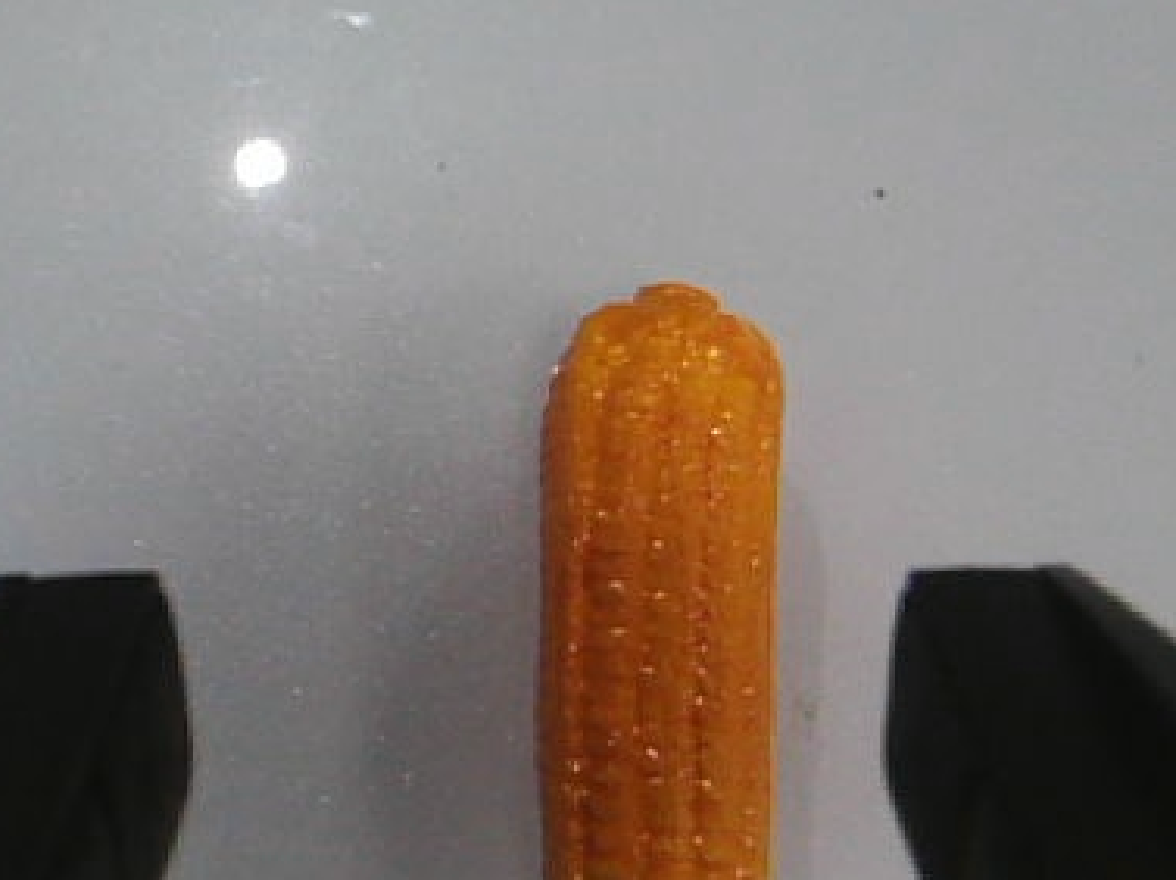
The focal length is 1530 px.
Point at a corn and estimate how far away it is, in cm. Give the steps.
Location: (665, 391)
Opposite edges: (542, 670), (773, 675)
Size in the image = √((773 - 542)² + (675 - 670)²) = 231 px
Actual size ≈ 4.0 cm
Depth = focal length × actual size / size in the image = 1530 × 4.0 / 231 = 26.5 cm
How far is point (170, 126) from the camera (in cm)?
35.9
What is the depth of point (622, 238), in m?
0.344
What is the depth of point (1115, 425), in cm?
32.2
